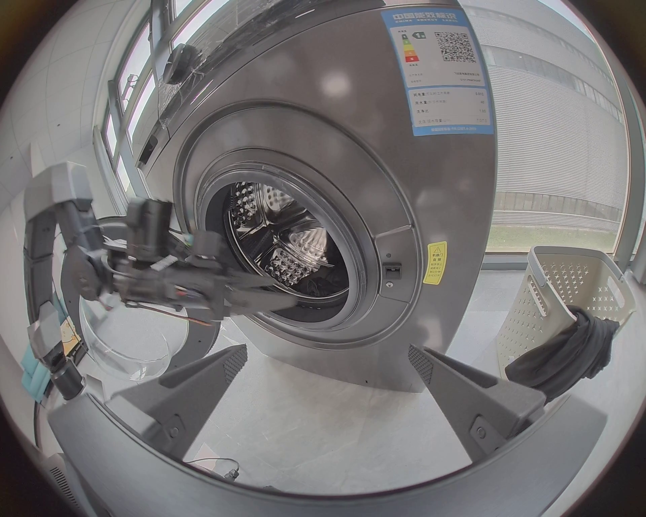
Q: Judging from the image, how far is the spot at (x=246, y=378) from the spot at (x=340, y=397) in inches? Digits only.
A: 14.9
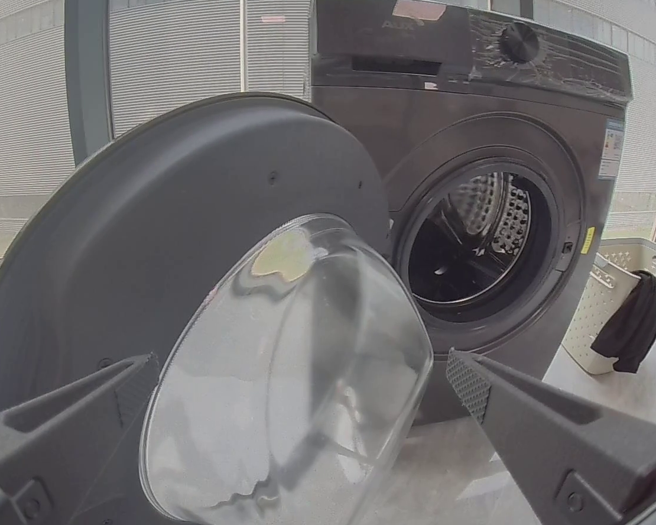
Q: Judging from the image, how far is the spot at (x=537, y=199) from the spot at (x=305, y=204) in inches? Digits only.
A: 19.6
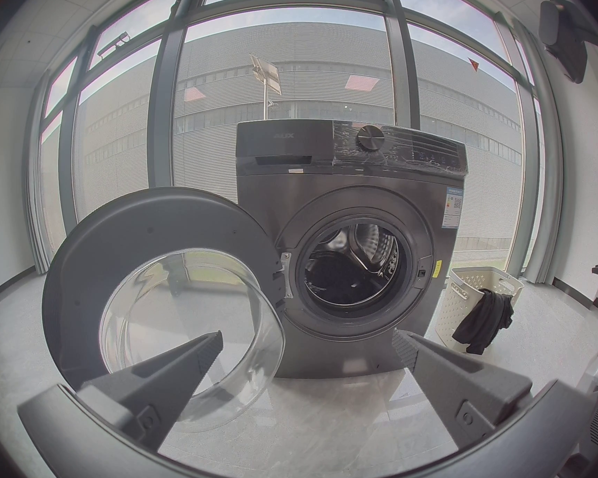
Q: Judging from the image, how far is the spot at (x=378, y=393) from the spot at (x=446, y=175) in inches? Digits only.
A: 29.8
